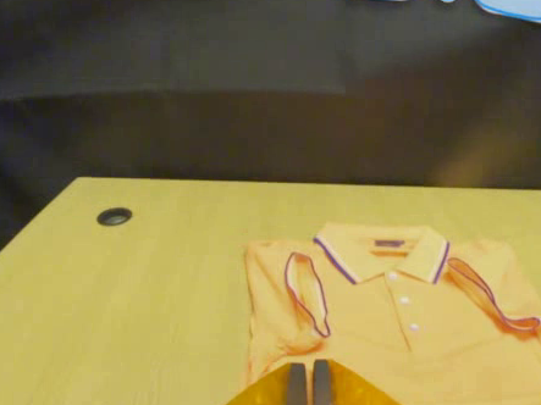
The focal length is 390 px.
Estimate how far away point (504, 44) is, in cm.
59.1
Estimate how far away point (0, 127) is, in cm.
64.8
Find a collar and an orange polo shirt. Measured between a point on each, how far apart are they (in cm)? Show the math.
Collar: at (347, 243), depth: about 53.9 cm
Orange polo shirt: at (418, 306), depth: about 42.1 cm
Difference in the image plane: about 10.0 cm
Depth difference = 53.9 - 42.1 = 11.8 cm
Distance = sqrt(difference in the image plane^2 + depth difference^2) = sqrt(10.0^2 + 11.8^2) = 15.5 cm
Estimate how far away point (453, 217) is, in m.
0.612
